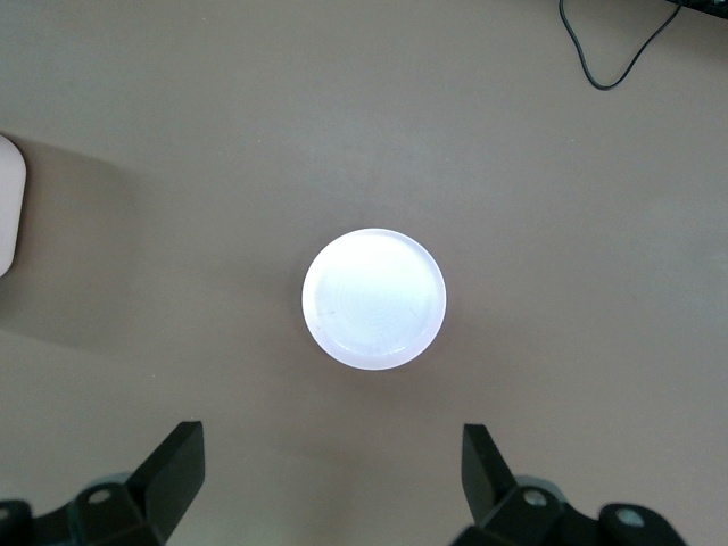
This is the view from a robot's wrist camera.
Q1. how far till the fingertips are even with the white plate seen at column 375, row 298
Give it in cm.
A1. Looks like 41.3 cm.

Q2. what's the side-to-side gap from the fingers to the white plate seen at column 375, row 298
Give it in cm.
A2. From here, 2.6 cm to the right.

